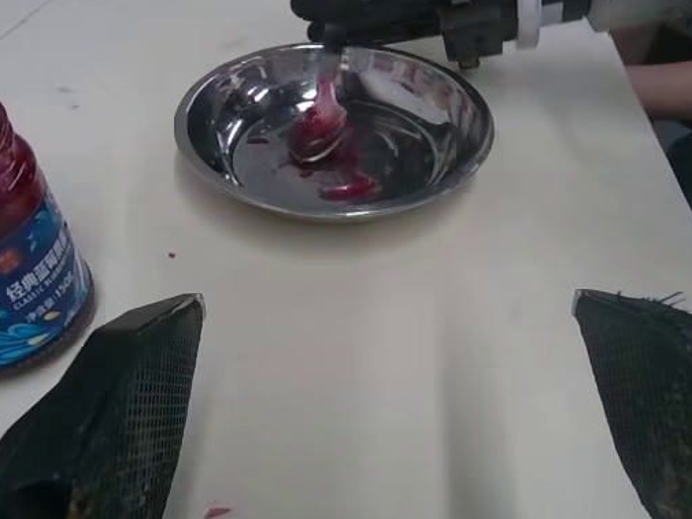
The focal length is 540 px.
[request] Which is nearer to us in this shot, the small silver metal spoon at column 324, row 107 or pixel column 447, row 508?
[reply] pixel column 447, row 508
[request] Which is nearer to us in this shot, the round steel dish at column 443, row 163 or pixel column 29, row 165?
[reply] pixel column 29, row 165
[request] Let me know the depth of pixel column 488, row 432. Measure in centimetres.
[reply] 15.8 centimetres
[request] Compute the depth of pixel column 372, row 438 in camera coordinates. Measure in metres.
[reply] 0.157 metres
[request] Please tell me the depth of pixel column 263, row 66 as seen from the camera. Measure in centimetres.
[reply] 26.9 centimetres
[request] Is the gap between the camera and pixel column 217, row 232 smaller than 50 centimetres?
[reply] yep
